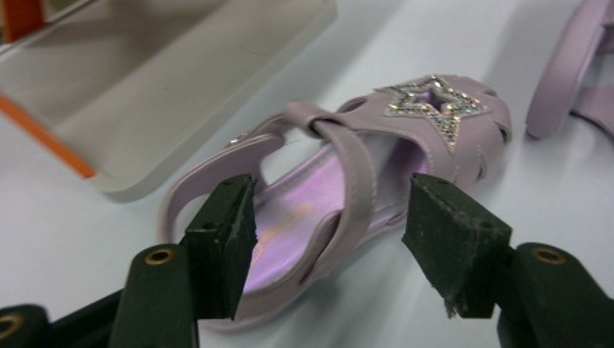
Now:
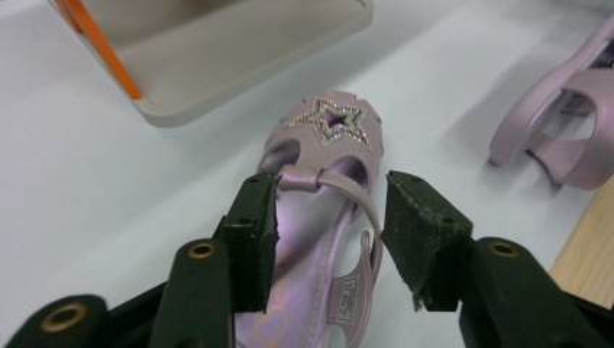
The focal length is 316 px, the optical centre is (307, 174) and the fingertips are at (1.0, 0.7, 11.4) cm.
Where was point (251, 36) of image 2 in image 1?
[208, 66]
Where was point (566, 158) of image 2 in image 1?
out of view
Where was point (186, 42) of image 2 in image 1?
[135, 94]
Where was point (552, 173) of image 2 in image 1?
[612, 131]
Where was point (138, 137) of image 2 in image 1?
[98, 217]
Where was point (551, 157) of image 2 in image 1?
[601, 112]
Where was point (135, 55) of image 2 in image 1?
[79, 126]
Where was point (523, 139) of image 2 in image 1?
[572, 101]
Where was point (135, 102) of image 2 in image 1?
[89, 180]
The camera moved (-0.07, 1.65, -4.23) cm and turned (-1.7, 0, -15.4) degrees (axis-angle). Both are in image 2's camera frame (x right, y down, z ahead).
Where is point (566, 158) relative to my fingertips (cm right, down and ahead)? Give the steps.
Match in image 1: out of view, so can't triangulate
Depth by eye ≈ 20.7 cm
Right of the camera ≈ 17.3 cm
Down from the camera ≈ -1.0 cm
From the fingertips = (right, down, depth) − fingertips = (17.3, -1.0, 20.7) − (1.0, 0.7, 11.4) = (16.3, -1.7, 9.3) cm
Would closing now pinch that exact spot? no
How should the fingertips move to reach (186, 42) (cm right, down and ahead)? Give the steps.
Match in image 1: (135, 94)
Lens distortion: small
Corrected for the turn = (135, 94) rotated by (1.7, 0, 15.4) degrees = (162, 41)
Parallax in x = 162 − 186 = -24 px
Pixels from centre = 162 − 307 = -145 px
Depth = (focal length × move right − pixels from centre × move ahead) / parallax = (316 × (-0.07) − (-145) × (-4.23)) / (-24) = (-22.12 − 613.35) / (-24) = -635.47 / (-24) = 26.5 cm
Right of the camera ≈ -10.3 cm
Down from the camera ≈ -11.1 cm
From the fingertips = (right, down, depth) − fingertips = (-10.3, -11.1, 26.5) − (1.0, 0.7, 11.4) = (-11.3, -11.8, 15.1) cm
Would closing now pinch that exact spot? no
